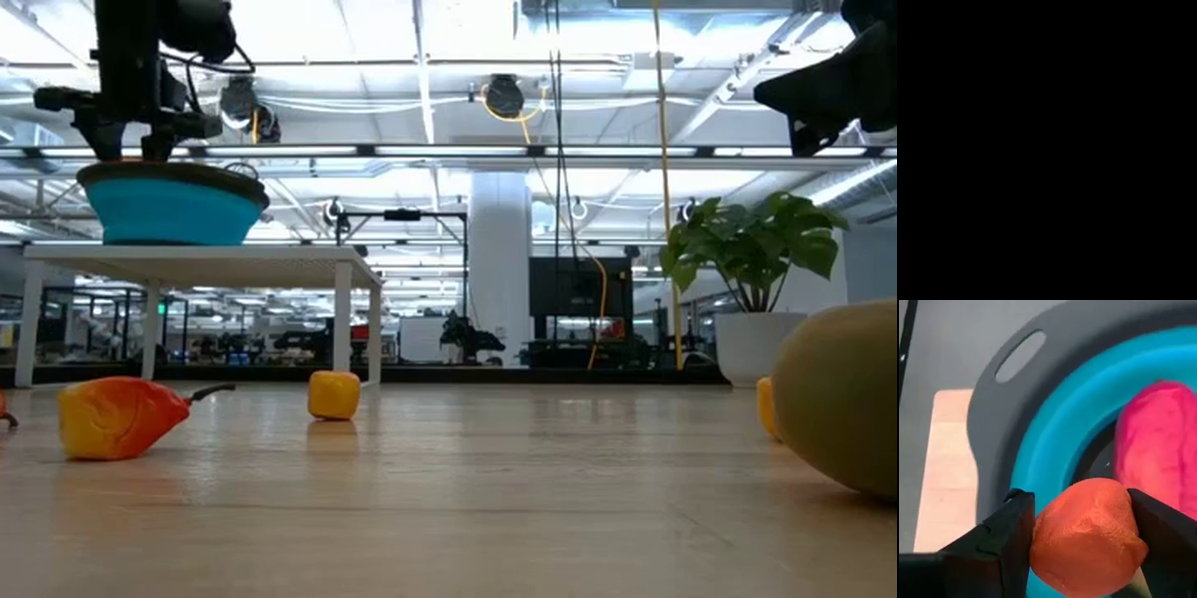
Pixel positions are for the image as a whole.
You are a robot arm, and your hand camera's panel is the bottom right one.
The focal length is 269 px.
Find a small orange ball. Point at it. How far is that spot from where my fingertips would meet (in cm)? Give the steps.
Where the fingertips would meet: at (1080, 498), depth ≈ 11.0 cm
Small orange ball: at (1086, 541), depth ≈ 8.1 cm
Ahead = object depth - fingertip depth = 8.1 - 11.0 = -2.9 cm
Right of the fingertips ≈ -0.1 cm
Down from the fingertips ≈ 0.8 cm
Distance = √(ahead² + right² + down²) = √((-2.9)² + (-0.1)² + 0.8²) = 3.0 cm
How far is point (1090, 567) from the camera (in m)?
0.084
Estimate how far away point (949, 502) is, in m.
0.355
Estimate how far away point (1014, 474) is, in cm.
13.7
